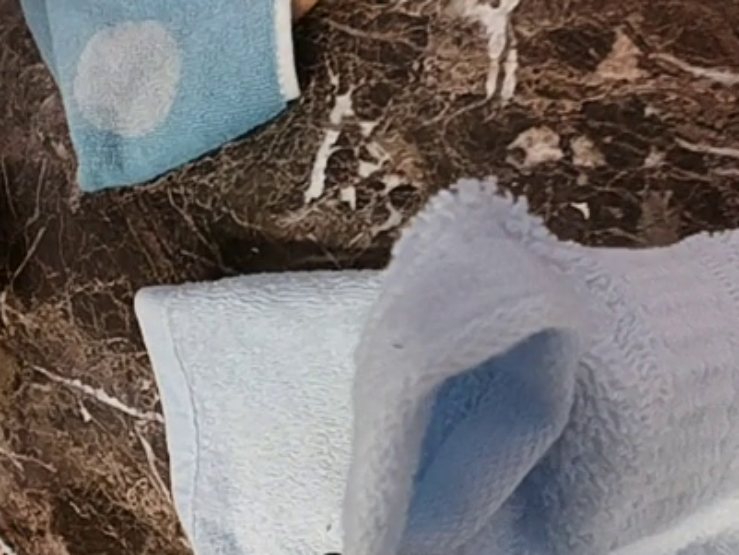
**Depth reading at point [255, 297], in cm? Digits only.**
20.4

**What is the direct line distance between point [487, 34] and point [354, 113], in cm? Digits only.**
5.1

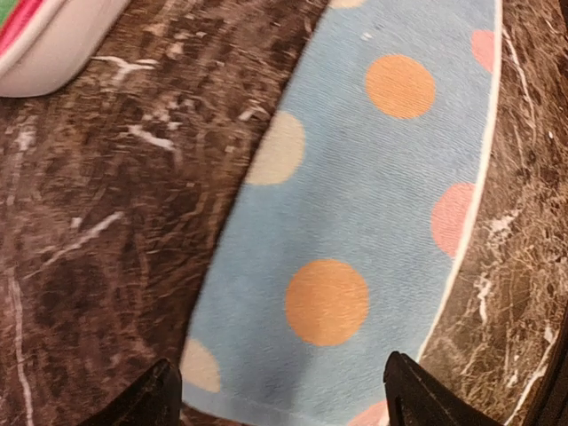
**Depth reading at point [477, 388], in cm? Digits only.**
14.4

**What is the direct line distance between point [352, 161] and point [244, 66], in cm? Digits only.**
9.7

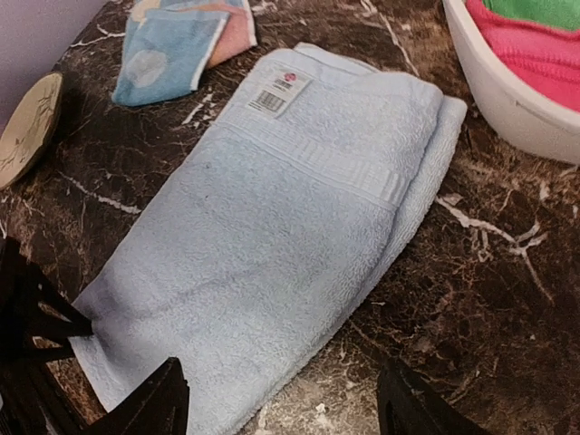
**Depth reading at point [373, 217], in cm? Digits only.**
17.4

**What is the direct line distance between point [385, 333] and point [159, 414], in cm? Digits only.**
14.4

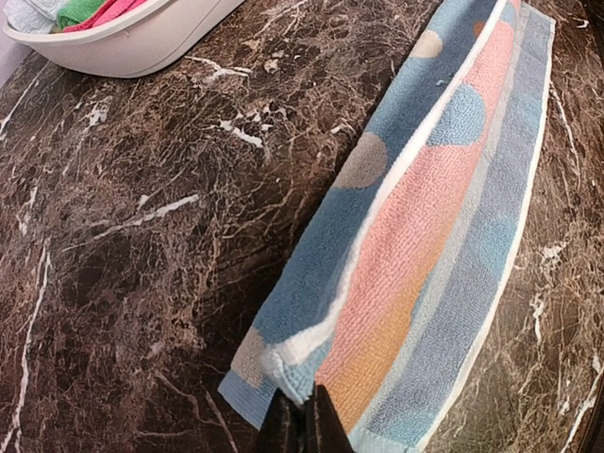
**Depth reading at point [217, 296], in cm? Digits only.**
18.3

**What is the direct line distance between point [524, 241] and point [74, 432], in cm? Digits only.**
33.4

